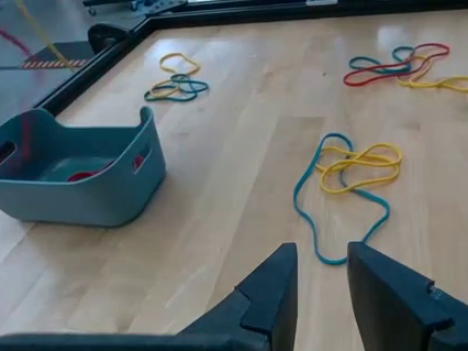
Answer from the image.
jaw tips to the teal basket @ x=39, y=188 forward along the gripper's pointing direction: 14.6 centimetres
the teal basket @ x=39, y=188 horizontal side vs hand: Left
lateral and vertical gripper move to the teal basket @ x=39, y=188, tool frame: Left by 19.0 centimetres, down by 2.3 centimetres
